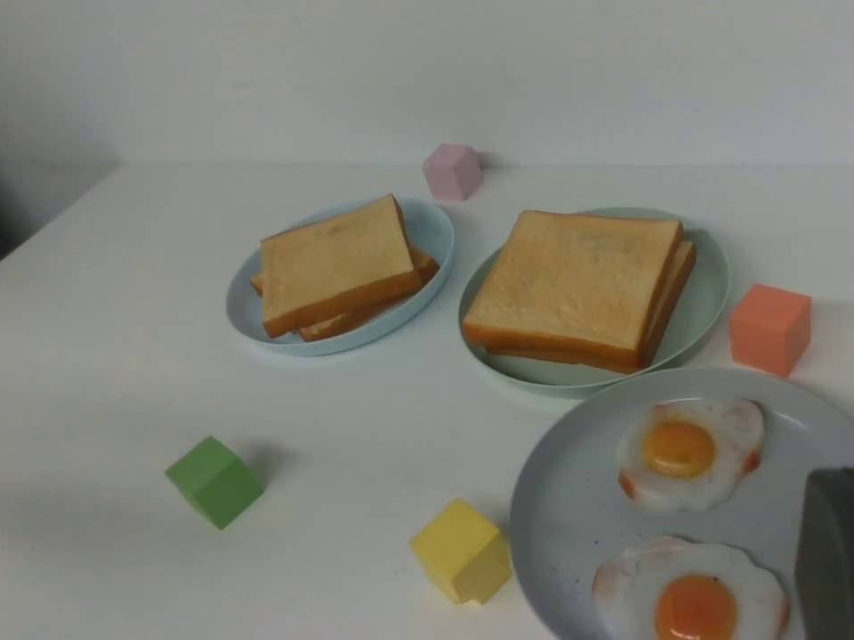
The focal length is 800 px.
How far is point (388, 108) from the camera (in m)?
0.748
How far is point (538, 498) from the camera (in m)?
0.446
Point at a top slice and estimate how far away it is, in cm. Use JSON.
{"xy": [574, 283], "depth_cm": 51.9}
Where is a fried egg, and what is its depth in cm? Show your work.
Pixel: (680, 589)
Edge pixels: (592, 588), (781, 588)
Size in pixels = 781 - 592 = 189 px
Real size: about 8.9 cm
Depth = focal length * real size / size in pixels = 800 * 8.9 / 189 = 37.7 cm
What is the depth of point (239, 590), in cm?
45.4
